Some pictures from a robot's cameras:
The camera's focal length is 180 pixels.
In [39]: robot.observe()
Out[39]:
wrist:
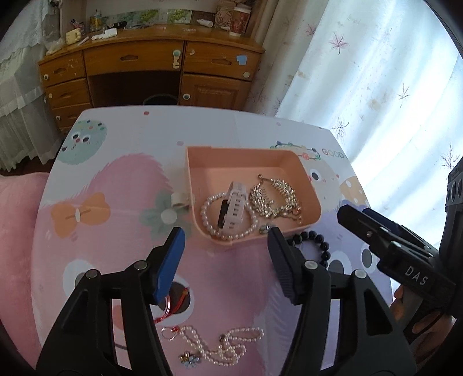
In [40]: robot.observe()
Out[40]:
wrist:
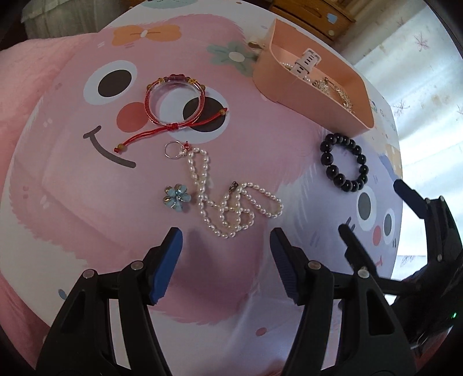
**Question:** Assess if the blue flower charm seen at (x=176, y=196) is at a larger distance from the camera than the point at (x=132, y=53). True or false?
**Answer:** false

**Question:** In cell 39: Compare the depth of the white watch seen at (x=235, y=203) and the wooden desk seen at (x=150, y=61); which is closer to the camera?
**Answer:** Depth-wise, of the white watch seen at (x=235, y=203) and the wooden desk seen at (x=150, y=61), the nearer is the white watch.

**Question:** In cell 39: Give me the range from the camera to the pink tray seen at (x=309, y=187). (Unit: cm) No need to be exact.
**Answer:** From the lens, the pink tray seen at (x=309, y=187) is about 25cm away.

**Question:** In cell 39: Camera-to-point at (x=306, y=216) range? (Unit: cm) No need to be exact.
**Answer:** The distance between the camera and the point at (x=306, y=216) comes out to 25cm.

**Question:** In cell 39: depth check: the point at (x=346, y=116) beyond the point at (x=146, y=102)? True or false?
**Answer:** false

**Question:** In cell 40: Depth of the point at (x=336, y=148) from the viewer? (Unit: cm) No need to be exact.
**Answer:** The camera is separated from the point at (x=336, y=148) by 20cm.

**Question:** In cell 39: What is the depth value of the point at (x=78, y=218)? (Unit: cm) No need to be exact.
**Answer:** From where the picture was taken, the point at (x=78, y=218) is about 18cm away.

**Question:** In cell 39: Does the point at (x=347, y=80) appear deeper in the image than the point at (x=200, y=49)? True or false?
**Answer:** false

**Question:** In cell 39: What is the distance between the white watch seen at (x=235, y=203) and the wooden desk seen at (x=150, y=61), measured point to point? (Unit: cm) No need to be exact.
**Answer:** From the white watch seen at (x=235, y=203) to the wooden desk seen at (x=150, y=61) it is 77cm.

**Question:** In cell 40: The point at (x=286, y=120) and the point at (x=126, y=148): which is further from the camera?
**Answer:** Out of the point at (x=286, y=120) and the point at (x=126, y=148), the one further from the camera is the point at (x=286, y=120).

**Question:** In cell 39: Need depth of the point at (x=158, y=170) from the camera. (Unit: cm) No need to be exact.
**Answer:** The z-distance from the camera to the point at (x=158, y=170) is 25cm.

